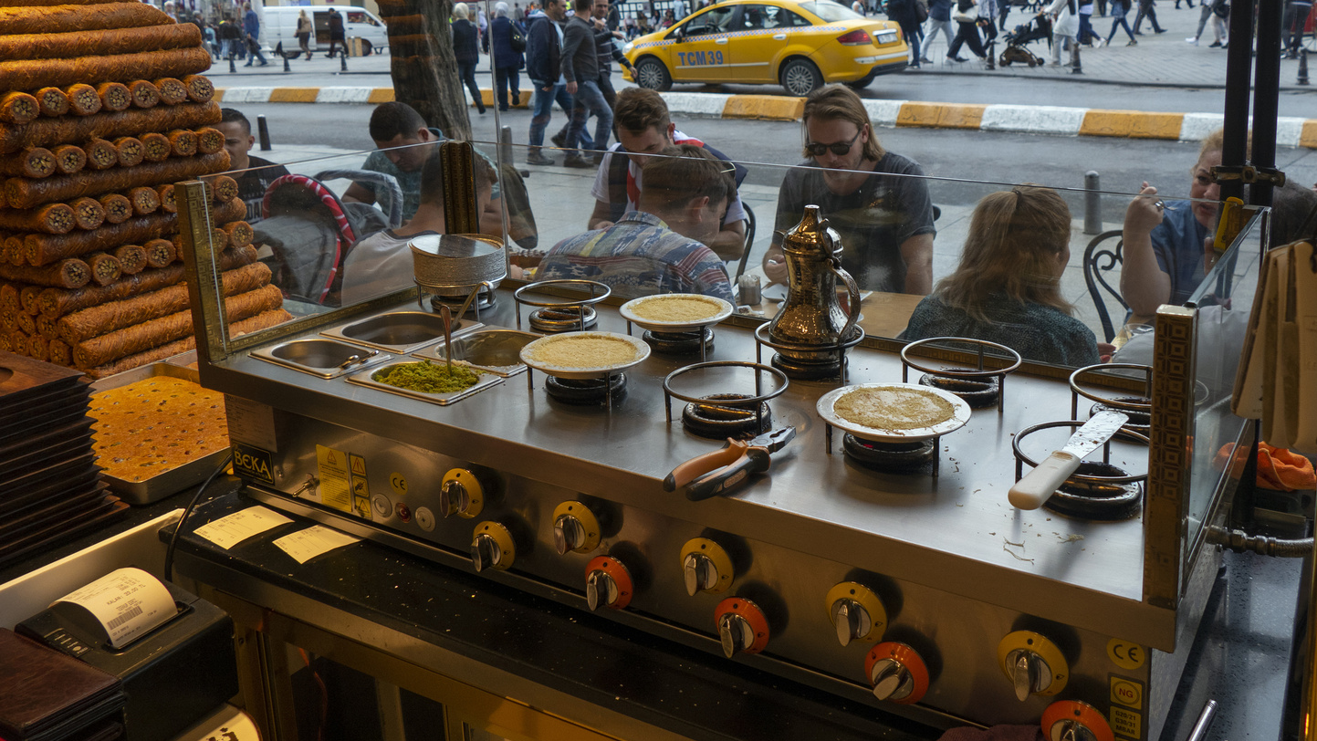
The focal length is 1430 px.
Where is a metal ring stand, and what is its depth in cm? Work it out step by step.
Location: (966, 373)
Edge pixels: (898, 356), (1019, 368)
Apparent span = sqrt((1019 - 898)^2 + (368 - 356)^2) = 122 px
Real span ≈ 14.2 cm
Distance = focal length * real span / apparent span = 1430 * 14.2 / 122 = 166.4 cm
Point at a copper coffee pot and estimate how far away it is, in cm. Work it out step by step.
Location: (814, 297)
Edge pixels: (812, 368), (817, 206)
Apparent span = sqrt((817 - 812)^2 + (368 - 206)^2) = 162 px
Real span ≈ 19.8 cm
Distance = focal length * real span / apparent span = 1430 * 19.8 / 162 = 174.8 cm
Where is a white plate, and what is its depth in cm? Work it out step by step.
Location: (893, 434)
Edge pixels: (817, 412), (968, 417)
Apparent span = sqrt((968 - 817)^2 + (417 - 412)^2) = 151 px
Real span ≈ 16.5 cm
Distance = focal length * real span / apparent span = 1430 * 16.5 / 151 = 156.3 cm
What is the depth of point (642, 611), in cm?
165.5
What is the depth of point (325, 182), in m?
2.194
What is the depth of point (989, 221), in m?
1.896
